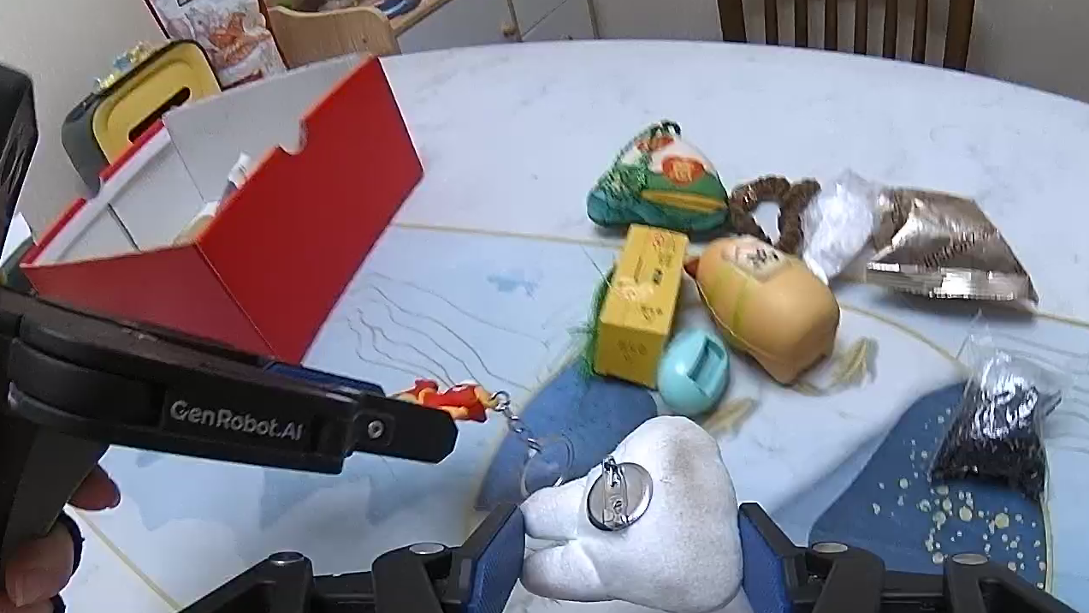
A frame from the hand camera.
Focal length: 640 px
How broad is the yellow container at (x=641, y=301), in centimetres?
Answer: I'd say 3.1 cm.
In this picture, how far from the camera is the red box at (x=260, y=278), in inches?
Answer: It's 12.3 in away.
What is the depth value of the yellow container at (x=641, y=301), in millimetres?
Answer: It's 288 mm away.
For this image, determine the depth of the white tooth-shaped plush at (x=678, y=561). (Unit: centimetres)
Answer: I'd say 12.5 cm.
